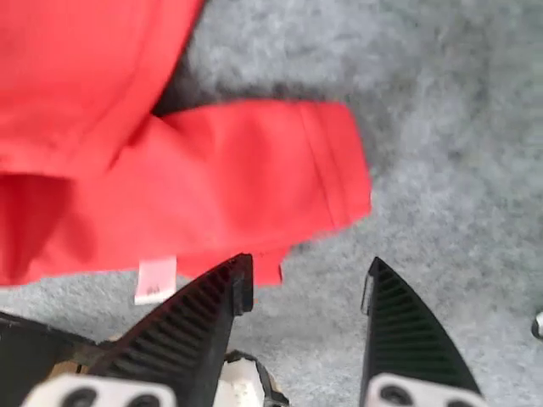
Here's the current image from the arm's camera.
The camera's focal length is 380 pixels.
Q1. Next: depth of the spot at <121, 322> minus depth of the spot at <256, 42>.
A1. 12.2 cm.

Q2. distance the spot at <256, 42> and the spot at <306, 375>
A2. 22.5 cm.

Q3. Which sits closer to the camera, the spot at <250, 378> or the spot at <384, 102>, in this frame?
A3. The spot at <384, 102>.

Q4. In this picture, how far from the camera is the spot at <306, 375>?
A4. 26.9 cm.

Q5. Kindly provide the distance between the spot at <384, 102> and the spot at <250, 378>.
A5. 21.4 cm.

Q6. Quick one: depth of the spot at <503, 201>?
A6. 15.9 cm.

